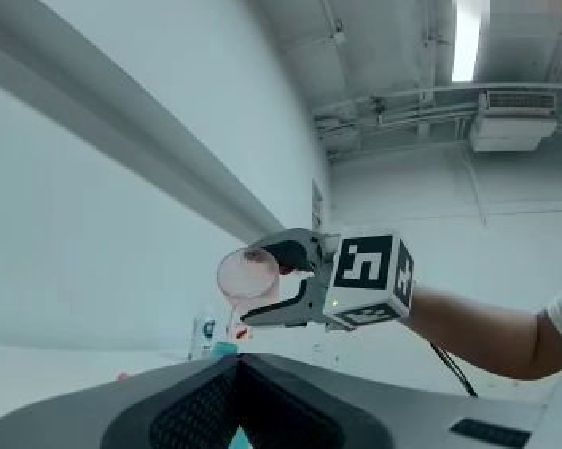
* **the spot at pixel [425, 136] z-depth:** 281 centimeters
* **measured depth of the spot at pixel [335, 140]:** 290 centimeters
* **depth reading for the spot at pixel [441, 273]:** 237 centimeters
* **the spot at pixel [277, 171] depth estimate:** 148 centimeters
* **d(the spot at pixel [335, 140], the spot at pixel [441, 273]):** 191 centimeters
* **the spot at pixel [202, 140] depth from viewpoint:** 82 centimeters
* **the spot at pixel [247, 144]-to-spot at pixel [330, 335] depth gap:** 135 centimeters
